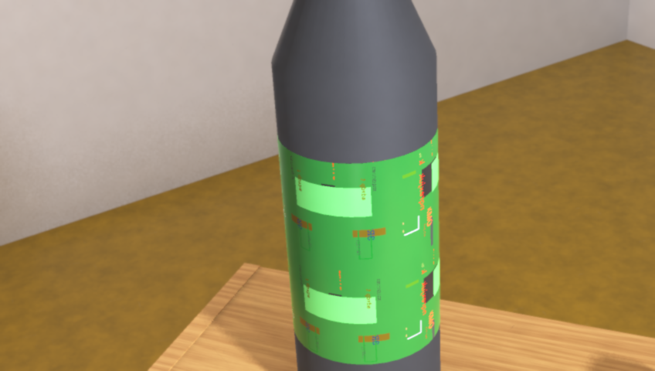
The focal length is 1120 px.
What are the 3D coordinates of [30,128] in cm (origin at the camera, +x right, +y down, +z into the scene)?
(-93.5, -17.9, 353.4)

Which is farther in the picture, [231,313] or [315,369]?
[231,313]

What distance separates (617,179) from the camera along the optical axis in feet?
12.416

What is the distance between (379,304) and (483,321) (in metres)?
0.131

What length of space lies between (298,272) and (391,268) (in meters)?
0.048

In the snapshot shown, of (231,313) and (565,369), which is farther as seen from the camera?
(231,313)

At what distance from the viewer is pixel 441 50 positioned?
4361 millimetres

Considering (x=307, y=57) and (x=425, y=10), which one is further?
(x=425, y=10)

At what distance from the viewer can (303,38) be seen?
49.0cm

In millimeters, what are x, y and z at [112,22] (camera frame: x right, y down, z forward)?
(-681, -515, 3556)

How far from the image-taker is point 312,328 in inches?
21.79

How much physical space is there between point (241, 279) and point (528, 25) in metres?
4.032

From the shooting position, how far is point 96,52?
356.3 centimetres

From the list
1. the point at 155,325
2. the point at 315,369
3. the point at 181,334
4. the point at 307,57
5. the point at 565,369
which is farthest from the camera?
the point at 155,325

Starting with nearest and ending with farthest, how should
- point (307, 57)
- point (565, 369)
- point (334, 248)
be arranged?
point (307, 57) < point (334, 248) < point (565, 369)

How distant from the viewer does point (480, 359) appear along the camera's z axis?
61.5 centimetres

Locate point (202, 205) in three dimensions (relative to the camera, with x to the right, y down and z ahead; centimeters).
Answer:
(-42.1, 6.9, 378.6)

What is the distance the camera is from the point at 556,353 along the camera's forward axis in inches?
24.21

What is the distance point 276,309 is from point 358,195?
0.182 metres

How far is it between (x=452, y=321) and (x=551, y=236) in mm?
2899

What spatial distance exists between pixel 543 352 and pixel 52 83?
10.140 feet

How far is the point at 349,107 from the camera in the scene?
48.7cm

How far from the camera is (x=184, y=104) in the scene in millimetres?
3811
